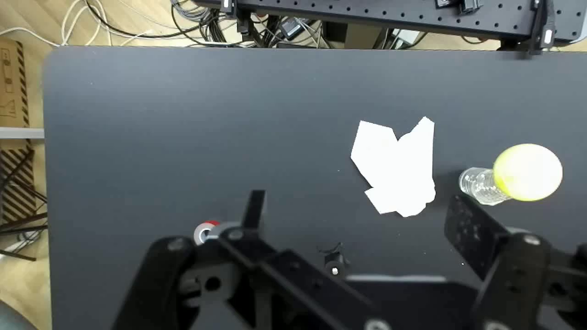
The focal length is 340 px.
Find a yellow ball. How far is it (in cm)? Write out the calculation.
Position in the image: (526, 166)
Opposite edges: (528, 144), (528, 200)
Size in pixels = 200 − 144 = 56 px
Actual size ≈ 7.1 cm
Depth = focal length × actual size / size in pixels = 340 × 7.1 / 56 = 43.1 cm
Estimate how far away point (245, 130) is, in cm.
62.1
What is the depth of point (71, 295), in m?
0.695
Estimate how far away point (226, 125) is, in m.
0.624
